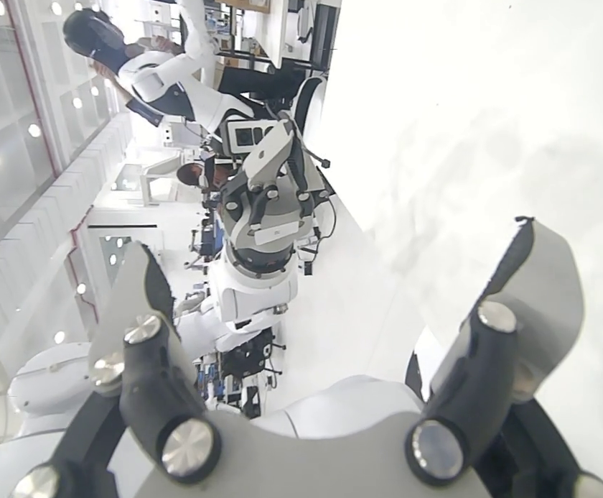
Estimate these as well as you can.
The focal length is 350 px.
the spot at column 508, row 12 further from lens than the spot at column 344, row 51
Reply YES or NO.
NO
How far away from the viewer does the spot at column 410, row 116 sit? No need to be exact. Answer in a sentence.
The spot at column 410, row 116 lies at roughly 34cm from the camera.
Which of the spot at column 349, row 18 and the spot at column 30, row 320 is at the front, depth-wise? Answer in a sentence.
Checking the spot at column 349, row 18 against the spot at column 30, row 320, the one with less depth is the spot at column 349, row 18.
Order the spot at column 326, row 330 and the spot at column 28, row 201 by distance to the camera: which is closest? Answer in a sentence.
Of the spot at column 326, row 330 and the spot at column 28, row 201, nearest the camera position is the spot at column 326, row 330.
